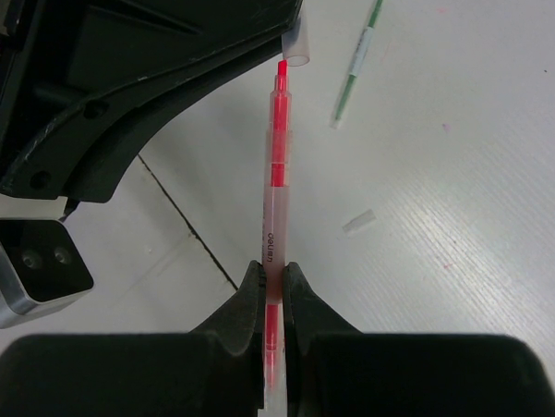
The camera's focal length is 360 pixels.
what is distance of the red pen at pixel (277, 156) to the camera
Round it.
About 13 centimeters.
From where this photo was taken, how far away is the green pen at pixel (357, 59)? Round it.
About 36 centimeters.
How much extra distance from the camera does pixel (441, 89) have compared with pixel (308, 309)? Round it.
Depth difference is 24 centimeters.
